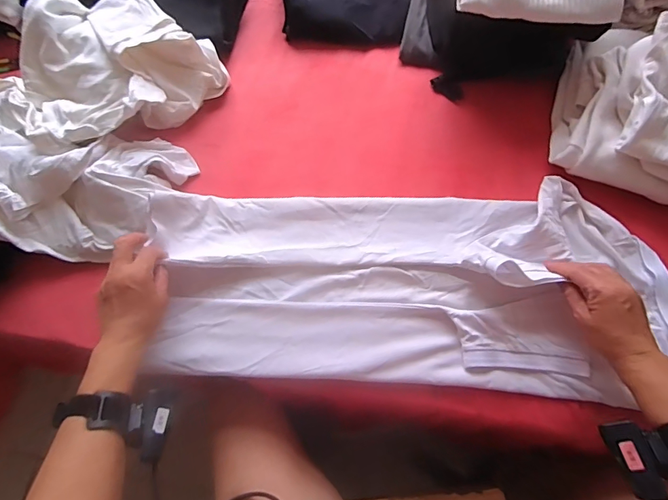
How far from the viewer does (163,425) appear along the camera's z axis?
0.426 meters

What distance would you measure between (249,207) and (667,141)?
0.575 meters

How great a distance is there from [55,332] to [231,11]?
22.77 inches

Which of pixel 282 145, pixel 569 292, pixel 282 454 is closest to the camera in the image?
pixel 569 292

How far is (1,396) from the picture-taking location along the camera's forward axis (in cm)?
106.9

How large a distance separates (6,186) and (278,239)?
1.225ft

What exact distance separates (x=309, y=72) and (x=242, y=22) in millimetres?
161

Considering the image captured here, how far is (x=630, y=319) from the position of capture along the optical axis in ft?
1.471

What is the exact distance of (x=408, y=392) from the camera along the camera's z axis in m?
0.522

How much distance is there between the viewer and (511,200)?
59.4 centimetres

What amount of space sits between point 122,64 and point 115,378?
431mm

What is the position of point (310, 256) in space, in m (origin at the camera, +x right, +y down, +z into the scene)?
(-0.033, 0.008, 0.564)

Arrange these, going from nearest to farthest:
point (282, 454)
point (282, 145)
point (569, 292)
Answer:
point (569, 292) → point (282, 454) → point (282, 145)

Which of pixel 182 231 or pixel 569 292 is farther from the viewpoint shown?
pixel 182 231

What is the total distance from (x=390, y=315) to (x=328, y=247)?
0.411 feet

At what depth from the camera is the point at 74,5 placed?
601mm

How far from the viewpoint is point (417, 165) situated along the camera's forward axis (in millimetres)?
627

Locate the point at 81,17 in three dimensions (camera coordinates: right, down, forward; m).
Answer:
(-0.392, -0.362, 0.612)

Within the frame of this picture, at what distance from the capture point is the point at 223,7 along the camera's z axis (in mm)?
671

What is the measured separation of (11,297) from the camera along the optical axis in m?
0.573

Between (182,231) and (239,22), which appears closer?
(182,231)

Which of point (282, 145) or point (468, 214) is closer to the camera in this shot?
point (468, 214)

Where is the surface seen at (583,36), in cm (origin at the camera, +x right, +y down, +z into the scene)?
(36.9, -31.6, 59.6)
